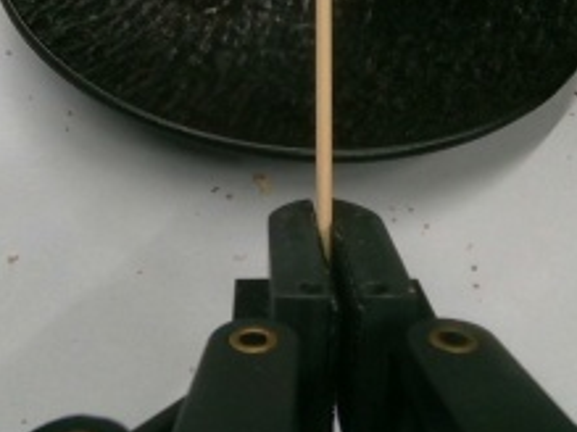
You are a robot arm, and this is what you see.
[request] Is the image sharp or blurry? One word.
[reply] Blurry
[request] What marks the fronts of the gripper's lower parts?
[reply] Brass-coloured rings around holes
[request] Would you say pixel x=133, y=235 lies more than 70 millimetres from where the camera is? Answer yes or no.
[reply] Yes.
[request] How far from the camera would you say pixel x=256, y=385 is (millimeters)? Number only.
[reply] 63
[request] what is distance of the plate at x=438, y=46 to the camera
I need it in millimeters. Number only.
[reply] 188
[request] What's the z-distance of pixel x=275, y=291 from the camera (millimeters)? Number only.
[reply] 78
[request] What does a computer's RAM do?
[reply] Temporarily stores data in use
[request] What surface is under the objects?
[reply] A plain whitish surface with crumbs
